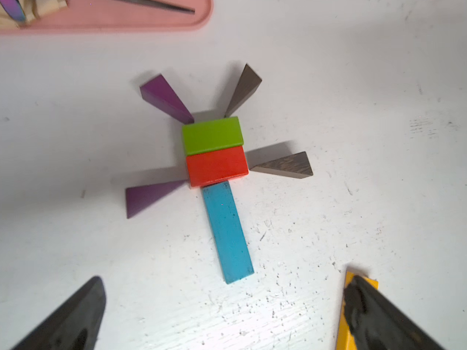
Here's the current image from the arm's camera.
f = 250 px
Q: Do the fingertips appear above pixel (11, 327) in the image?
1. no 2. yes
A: 2.
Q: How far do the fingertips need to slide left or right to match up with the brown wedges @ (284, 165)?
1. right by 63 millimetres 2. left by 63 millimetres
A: 1.
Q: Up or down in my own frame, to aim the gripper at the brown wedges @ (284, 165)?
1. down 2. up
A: 1.
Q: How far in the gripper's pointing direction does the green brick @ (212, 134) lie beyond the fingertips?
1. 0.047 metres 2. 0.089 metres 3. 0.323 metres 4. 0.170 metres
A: 4.
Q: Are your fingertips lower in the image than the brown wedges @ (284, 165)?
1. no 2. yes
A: 2.
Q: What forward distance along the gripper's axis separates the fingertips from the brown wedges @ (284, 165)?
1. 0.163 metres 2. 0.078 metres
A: 1.
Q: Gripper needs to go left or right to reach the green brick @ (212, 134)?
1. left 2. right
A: 1.
